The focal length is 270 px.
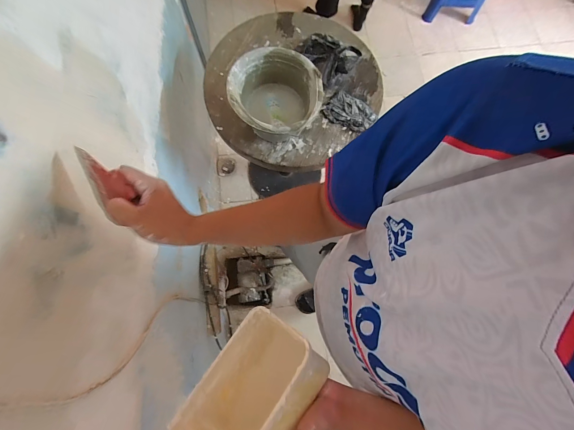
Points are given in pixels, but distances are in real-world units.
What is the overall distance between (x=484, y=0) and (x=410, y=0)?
487 mm

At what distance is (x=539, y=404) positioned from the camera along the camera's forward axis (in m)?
0.16

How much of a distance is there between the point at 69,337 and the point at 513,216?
51.7cm

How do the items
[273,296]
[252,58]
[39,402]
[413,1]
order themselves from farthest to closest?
[413,1] → [273,296] → [252,58] → [39,402]

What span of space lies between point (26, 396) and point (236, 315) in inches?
46.38

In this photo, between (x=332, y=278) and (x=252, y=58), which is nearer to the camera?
(x=332, y=278)

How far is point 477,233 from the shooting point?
0.625 feet

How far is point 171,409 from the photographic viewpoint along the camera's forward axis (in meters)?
0.68

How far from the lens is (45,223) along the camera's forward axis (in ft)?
1.20

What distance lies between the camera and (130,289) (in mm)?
562

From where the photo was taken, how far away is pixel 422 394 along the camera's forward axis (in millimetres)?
266

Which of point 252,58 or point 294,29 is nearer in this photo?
point 252,58

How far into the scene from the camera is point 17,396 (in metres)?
0.29

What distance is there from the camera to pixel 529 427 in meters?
0.17

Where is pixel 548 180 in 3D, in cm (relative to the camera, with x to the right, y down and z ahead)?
(15.2, -2.0, 15.9)

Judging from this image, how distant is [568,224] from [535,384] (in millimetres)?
97

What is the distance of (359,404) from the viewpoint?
41.2cm

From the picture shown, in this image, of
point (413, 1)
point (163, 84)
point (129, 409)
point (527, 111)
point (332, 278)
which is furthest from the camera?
point (413, 1)

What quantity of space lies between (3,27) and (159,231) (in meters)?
0.31

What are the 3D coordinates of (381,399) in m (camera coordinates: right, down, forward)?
(0.144, 0.282, 0.417)

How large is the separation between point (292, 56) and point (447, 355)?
2.569ft

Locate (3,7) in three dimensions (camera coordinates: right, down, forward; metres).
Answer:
(-0.348, -0.256, 0.336)

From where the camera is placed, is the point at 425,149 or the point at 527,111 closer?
the point at 527,111
